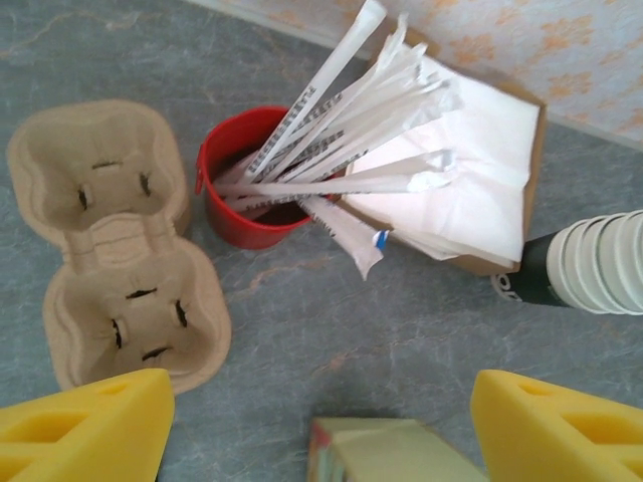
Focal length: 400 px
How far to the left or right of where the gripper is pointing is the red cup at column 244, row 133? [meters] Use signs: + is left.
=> 0.061
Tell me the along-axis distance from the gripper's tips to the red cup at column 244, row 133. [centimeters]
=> 24.5
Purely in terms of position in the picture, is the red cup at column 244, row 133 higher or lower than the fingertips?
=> higher
